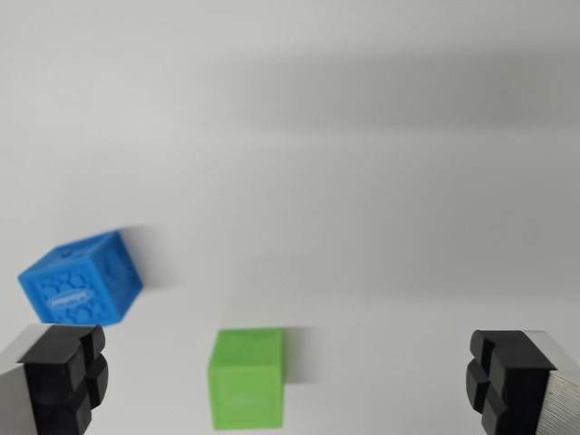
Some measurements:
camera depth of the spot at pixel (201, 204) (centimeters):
35.1
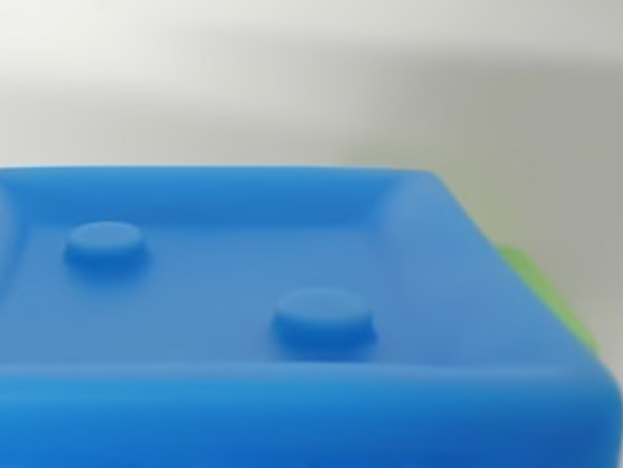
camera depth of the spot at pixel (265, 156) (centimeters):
23.8
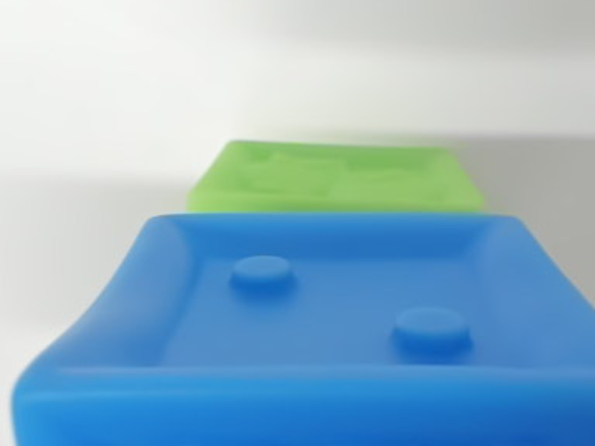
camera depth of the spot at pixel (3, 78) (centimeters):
18.7
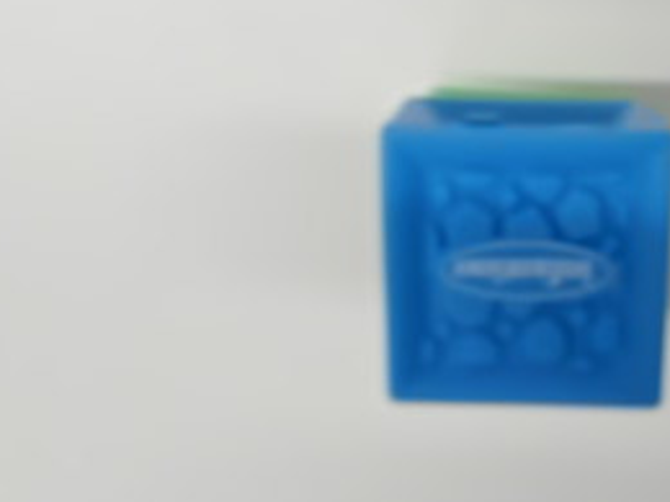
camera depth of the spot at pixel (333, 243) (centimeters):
35.0
